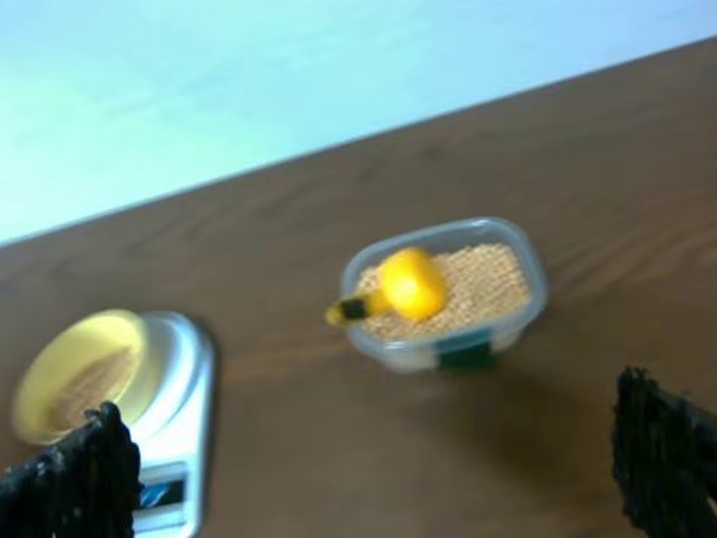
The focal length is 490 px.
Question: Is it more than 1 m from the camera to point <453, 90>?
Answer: No

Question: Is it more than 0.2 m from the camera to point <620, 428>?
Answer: No

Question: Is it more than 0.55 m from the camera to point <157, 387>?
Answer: No

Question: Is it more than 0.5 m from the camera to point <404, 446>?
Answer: No

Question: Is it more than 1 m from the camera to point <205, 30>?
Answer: No

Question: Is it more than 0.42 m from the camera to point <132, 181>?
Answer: Yes

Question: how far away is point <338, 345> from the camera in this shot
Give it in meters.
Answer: 0.470 m

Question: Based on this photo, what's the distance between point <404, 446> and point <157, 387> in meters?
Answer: 0.226 m

